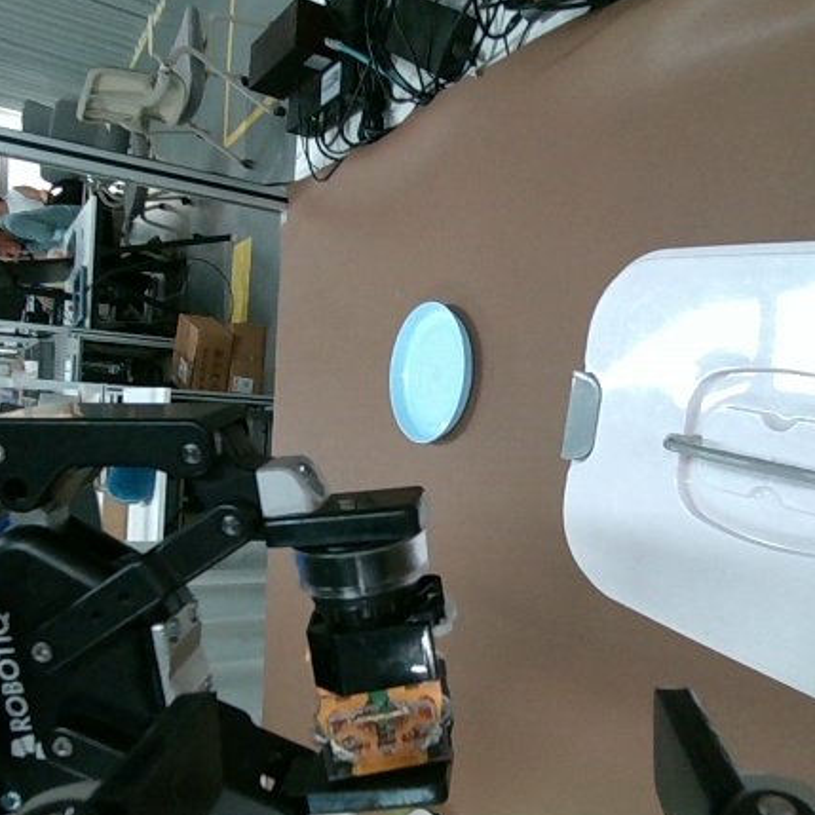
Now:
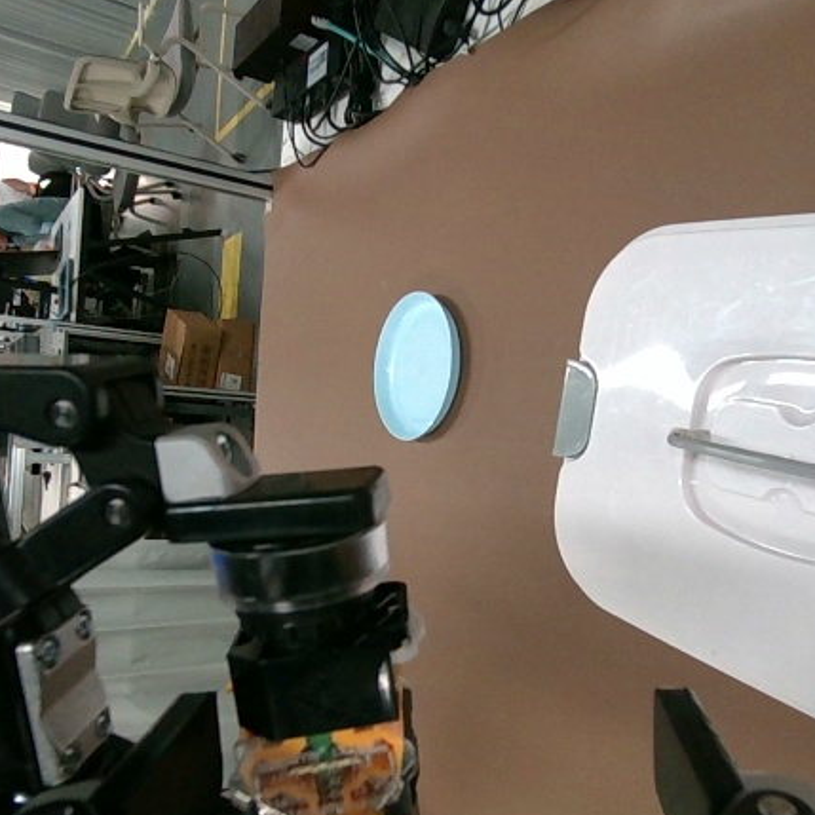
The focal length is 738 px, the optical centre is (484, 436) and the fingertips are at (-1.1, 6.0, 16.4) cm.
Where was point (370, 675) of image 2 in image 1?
[417, 646]
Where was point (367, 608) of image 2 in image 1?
[412, 595]
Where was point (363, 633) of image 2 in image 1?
[411, 614]
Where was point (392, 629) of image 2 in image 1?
[432, 611]
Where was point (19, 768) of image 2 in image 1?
[154, 717]
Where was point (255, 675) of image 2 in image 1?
[329, 646]
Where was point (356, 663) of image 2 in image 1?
[406, 637]
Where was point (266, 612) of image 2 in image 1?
[338, 598]
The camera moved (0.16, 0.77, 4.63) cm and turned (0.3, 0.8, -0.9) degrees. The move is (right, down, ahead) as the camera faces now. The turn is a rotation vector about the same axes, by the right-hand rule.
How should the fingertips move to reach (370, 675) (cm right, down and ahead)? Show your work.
In image 1: (417, 646)
Lens distortion: small
Without the rotation = (417, 646) rotated by (-0.3, -0.8, 0.9) degrees = (403, 649)
Shift in x = 403 − 370 = 33 px
Pixels from centre = 403 − 484 = -81 px
Depth = (focal length × move right − pixels from centre × move ahead) / shift = (738 × 0.16 − (-81) × 4.63) / 33 = (118.08 − (-375.03)) / 33 = 493.11 / 33 = 14.9 cm
Right of the camera = (x − centre x) × depth / focal length = (370 − 484) × 14.9 / 738 = -2.3 cm
Down from the camera = (y − centre y) × depth / focal length = (675 − 436) × 14.9 / 738 = 4.8 cm
Offset = (right, down, depth) − fingertips = (-2.3, 4.8, 14.9) − (-1.1, 6.0, 16.4) = (-1.2, -1.2, -1.5) cm
Between the fingers? maybe
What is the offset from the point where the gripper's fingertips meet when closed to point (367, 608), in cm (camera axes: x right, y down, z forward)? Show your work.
In image 1: (412, 595)
Lens distortion: small
Without the rotation = (412, 595) rotated by (-0.3, -0.8, 0.9) degrees = (399, 598)
Shift in x = 399 − 367 = 32 px
Pixels from centre = 399 − 484 = -85 px
Depth = (focal length × move right − pixels from centre × move ahead) / shift = (738 × 0.16 − (-85) × 4.63) / 32 = (118.08 − (-393.55)) / 32 = 511.63 / 32 = 16.0 cm
Right of the camera = (x − centre x) × depth / focal length = (367 − 484) × 16.0 / 738 = -2.5 cm
Down from the camera = (y − centre y) × depth / focal length = (608 − 436) × 16.0 / 738 = 3.7 cm
Offset = (right, down, depth) − fingertips = (-2.5, 3.7, 16.0) − (-1.1, 6.0, 16.4) = (-1.4, -2.3, -0.4) cm
Between the fingers? no
